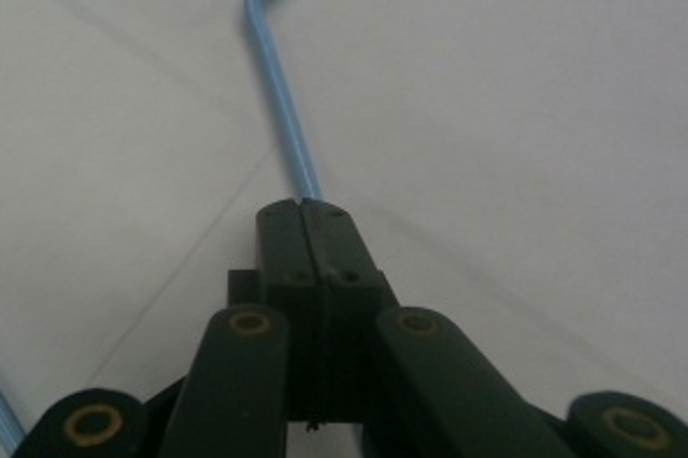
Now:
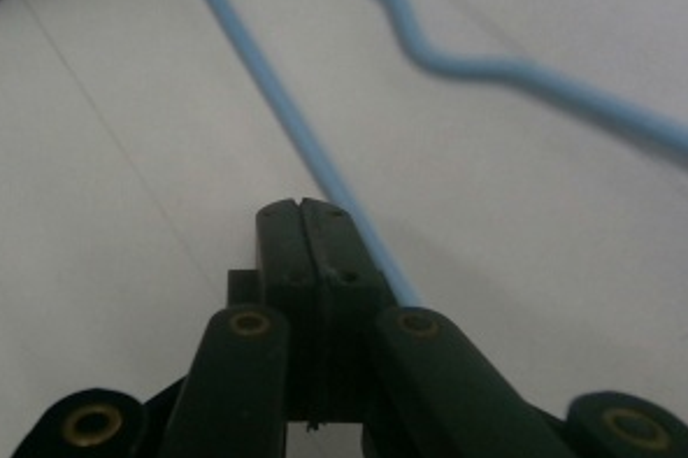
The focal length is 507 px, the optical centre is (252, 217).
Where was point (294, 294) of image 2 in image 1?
on the gripper
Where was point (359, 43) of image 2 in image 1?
out of view
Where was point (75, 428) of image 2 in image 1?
on the gripper
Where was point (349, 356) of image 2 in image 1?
on the gripper
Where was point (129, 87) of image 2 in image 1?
out of view
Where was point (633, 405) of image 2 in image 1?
on the gripper
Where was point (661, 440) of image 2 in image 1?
on the gripper
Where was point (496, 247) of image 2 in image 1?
out of view
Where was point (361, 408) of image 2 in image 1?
on the gripper
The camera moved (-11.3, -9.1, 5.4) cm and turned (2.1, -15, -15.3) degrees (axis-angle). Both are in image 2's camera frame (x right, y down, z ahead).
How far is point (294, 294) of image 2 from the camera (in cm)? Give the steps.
Same point in image 1: it moves with the camera, so can't triangulate
Estimated depth ≈ 7.2 cm
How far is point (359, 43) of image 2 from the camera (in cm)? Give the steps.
Same point in image 1: out of view, so can't triangulate
Estimated depth ≈ 12.9 cm
